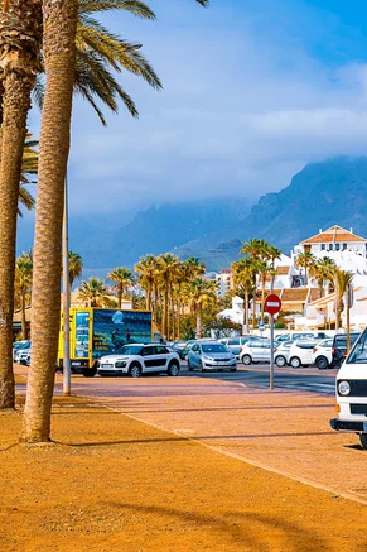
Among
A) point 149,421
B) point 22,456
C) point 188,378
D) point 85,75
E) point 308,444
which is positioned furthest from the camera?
point 188,378

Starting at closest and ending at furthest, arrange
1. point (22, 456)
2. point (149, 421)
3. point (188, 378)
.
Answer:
1. point (22, 456)
2. point (149, 421)
3. point (188, 378)

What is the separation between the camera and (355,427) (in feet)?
41.2

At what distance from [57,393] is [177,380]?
995 centimetres

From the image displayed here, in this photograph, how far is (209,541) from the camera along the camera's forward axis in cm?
694

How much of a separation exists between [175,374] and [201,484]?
1258 inches

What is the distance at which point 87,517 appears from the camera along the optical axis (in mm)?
7820

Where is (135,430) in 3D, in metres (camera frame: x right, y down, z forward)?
(-0.84, 2.70, 15.43)

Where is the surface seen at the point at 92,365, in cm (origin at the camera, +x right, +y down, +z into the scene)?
(-443, 437, 4304)

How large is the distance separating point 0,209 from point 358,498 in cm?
1061

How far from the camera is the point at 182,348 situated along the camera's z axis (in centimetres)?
6457

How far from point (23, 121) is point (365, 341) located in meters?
8.00

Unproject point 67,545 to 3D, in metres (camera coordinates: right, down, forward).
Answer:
(-0.91, 2.10, 6.84)

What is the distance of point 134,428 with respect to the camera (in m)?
15.6

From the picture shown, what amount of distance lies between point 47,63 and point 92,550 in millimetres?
8500

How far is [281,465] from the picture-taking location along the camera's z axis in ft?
37.0

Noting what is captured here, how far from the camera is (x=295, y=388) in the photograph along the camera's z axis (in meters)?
30.0

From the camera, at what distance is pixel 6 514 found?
795cm

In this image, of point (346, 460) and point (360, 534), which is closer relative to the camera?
point (360, 534)

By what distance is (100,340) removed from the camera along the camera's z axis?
144ft

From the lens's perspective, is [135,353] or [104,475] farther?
[135,353]

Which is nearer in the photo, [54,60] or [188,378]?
[54,60]

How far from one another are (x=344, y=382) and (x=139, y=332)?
1354 inches
